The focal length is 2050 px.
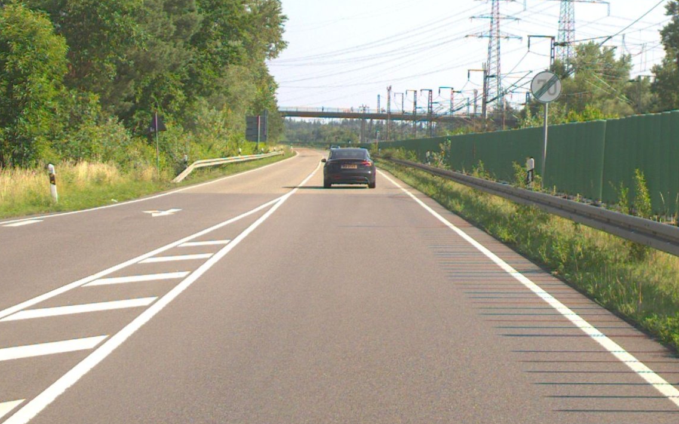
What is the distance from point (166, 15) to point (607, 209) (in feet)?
168

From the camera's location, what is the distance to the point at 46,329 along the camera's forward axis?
53.8 ft

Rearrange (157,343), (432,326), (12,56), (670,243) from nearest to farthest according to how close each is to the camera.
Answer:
(157,343) < (432,326) < (670,243) < (12,56)

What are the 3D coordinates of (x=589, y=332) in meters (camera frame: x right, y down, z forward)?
(2.00, 0.96, 16.37)

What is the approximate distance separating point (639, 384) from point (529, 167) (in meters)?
33.3

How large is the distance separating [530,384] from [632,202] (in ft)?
50.2

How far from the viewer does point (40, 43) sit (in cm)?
5913

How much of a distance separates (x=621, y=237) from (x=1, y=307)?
12091 millimetres

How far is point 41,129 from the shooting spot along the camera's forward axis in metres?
59.4

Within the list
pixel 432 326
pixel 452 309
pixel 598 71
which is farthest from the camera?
pixel 598 71

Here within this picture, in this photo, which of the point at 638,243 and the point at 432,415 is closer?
the point at 432,415

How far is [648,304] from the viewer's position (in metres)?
18.1

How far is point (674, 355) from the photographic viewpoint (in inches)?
581

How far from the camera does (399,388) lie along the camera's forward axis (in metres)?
12.6

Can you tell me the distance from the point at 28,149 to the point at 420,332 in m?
46.2

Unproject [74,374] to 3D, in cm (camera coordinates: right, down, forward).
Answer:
(-172, 104, 1333)

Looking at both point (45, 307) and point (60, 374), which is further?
point (45, 307)

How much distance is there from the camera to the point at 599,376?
13.4 metres

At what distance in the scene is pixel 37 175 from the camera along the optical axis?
53.5 m

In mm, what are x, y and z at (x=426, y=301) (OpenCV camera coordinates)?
(830, 850, 19557)

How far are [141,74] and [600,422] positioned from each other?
2712 inches

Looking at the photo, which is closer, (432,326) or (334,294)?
(432,326)

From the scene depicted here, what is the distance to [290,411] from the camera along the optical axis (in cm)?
1138
